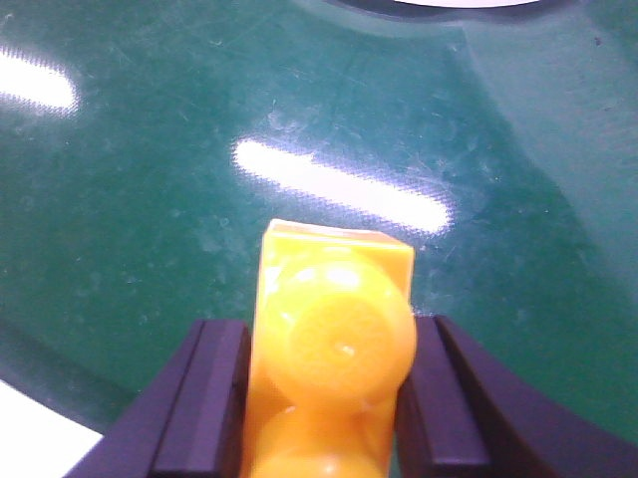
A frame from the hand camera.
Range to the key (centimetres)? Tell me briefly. The camera can't see the key from here.
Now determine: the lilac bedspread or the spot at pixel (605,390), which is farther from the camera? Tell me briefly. I can't tell, because I don't see any lilac bedspread.
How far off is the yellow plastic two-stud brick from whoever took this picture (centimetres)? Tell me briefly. Somewhere near 9.1 cm.
